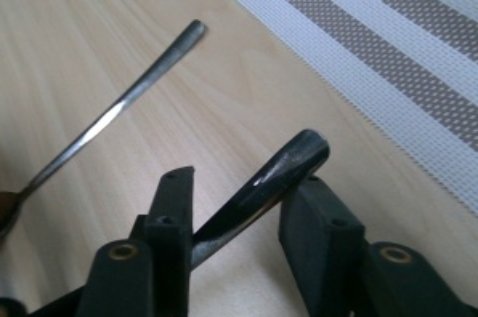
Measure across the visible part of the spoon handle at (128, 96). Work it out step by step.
Actual span: about 13.1 cm
Opposite edges: (26, 198), (202, 24)
Span in the image = sqrt((202 - 26)^2 + (198 - 24)^2) = 247 px
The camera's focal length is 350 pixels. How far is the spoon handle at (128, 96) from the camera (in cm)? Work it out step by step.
Distance from the camera = focal length * actual span / span in the image = 350 * 13.1 / 247 = 18.6 cm
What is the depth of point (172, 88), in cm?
17.1
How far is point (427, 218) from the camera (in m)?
0.11
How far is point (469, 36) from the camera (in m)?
0.12
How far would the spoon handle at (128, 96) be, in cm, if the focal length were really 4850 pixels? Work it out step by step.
Distance from the camera = focal length * actual span / span in the image = 4850 * 13.1 / 247 = 257.2 cm
